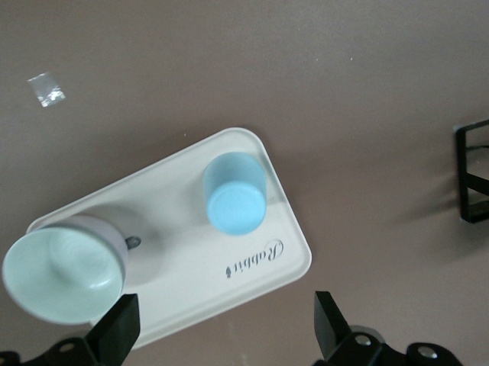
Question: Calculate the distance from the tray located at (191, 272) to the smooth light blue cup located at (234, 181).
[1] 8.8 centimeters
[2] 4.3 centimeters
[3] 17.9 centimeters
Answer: 3

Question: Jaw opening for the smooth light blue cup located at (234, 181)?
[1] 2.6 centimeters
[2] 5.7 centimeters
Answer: 2

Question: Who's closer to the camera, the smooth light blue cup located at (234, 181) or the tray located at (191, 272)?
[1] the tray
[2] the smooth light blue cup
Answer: 2

